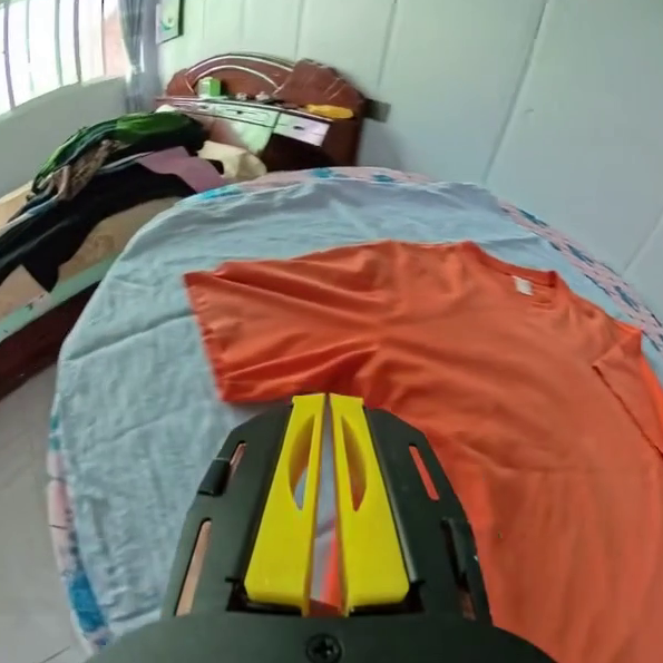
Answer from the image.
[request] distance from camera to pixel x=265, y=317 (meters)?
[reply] Approximately 0.368 m.
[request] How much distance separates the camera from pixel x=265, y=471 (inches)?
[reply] It's about 3.1 in away.
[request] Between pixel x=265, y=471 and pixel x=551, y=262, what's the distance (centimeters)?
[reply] Somewhere around 84.0 cm.
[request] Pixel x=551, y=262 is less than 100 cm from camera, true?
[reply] Yes.
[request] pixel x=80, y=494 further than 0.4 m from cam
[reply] No.
